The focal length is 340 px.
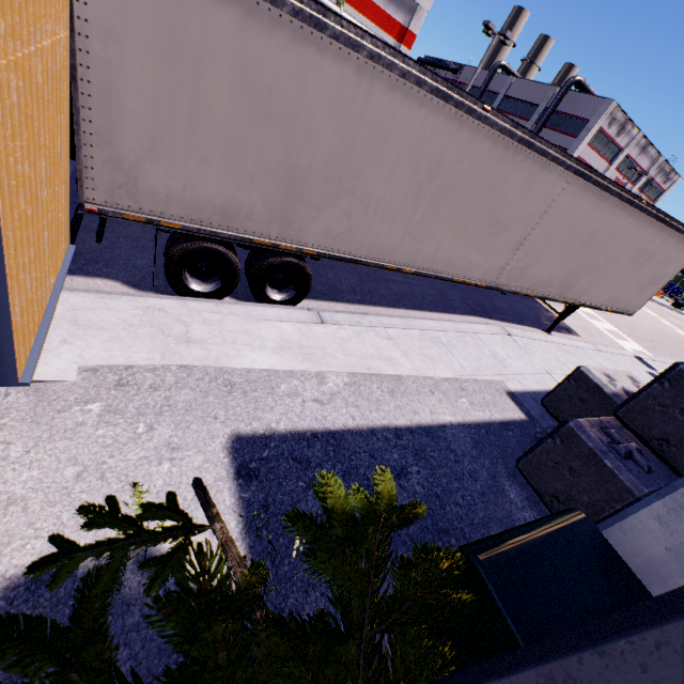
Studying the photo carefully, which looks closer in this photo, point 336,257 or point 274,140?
point 274,140

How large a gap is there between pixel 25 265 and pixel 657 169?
6959 centimetres

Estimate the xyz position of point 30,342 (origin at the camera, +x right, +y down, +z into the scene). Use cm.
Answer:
(-264, 0, 290)

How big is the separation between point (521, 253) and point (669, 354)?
17.7 metres

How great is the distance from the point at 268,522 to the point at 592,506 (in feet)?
11.0

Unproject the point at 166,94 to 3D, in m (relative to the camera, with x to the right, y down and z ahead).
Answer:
(-1.89, -2.66, 3.68)

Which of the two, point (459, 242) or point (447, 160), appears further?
point (459, 242)

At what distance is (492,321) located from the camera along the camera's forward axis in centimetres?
938

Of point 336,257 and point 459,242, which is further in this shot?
point 459,242

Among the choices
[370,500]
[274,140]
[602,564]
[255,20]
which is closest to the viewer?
[370,500]

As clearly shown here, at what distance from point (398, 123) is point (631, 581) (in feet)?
17.6

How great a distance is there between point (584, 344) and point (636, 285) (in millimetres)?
2312

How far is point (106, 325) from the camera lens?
356 cm

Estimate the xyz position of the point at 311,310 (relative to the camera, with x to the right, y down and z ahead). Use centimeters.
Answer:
(-56, -58, 634)

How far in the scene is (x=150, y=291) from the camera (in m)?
5.27

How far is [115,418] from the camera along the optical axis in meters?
2.83

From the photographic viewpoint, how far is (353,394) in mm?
4270

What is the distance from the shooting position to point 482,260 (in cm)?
721

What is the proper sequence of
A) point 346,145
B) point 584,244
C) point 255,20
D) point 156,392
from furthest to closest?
point 584,244, point 346,145, point 255,20, point 156,392

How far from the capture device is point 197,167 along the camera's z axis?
4.24 meters

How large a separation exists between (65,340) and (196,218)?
2.27 metres

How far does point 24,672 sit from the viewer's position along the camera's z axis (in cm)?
70

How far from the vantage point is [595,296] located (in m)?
9.98
